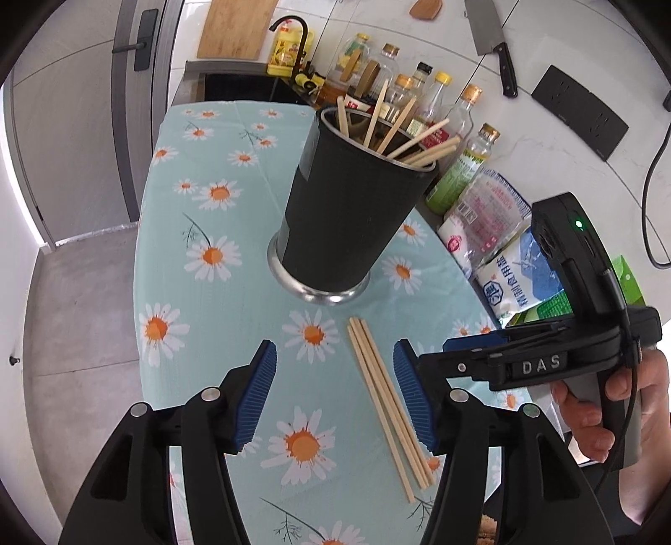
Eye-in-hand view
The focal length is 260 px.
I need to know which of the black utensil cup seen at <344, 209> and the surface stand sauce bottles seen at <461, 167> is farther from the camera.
surface stand sauce bottles
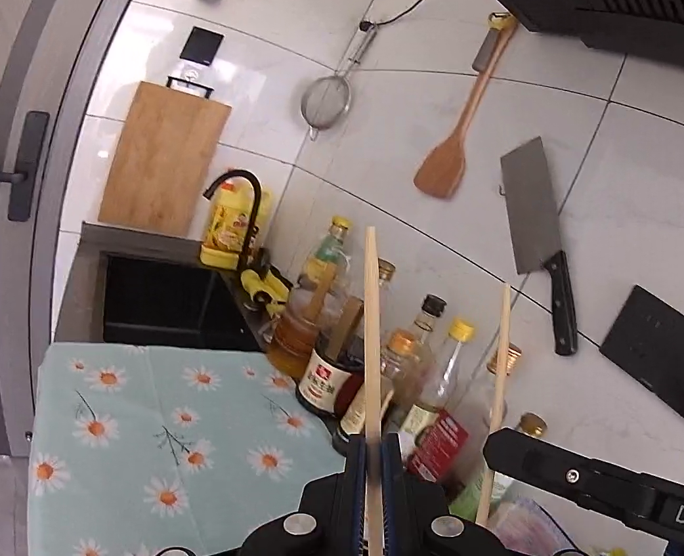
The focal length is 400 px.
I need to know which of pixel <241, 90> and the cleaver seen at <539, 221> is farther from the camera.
pixel <241, 90>
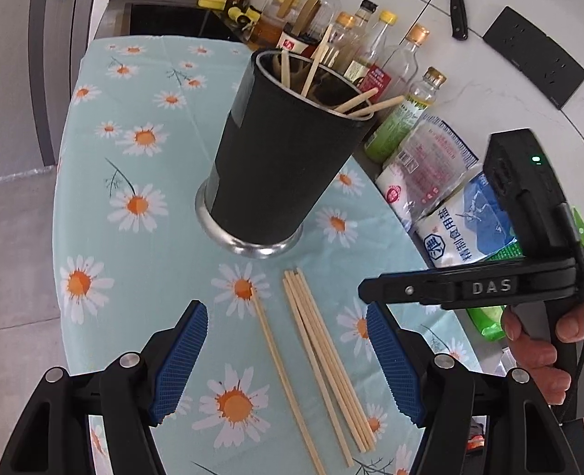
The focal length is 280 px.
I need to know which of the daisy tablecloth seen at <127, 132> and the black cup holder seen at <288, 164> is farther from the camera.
daisy tablecloth
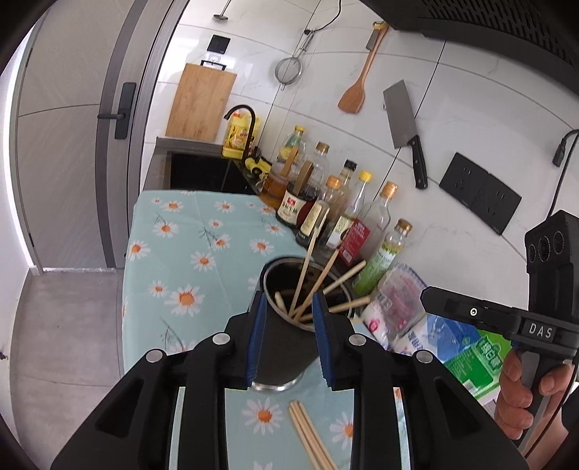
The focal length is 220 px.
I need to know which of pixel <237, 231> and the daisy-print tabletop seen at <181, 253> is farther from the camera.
pixel <237, 231>
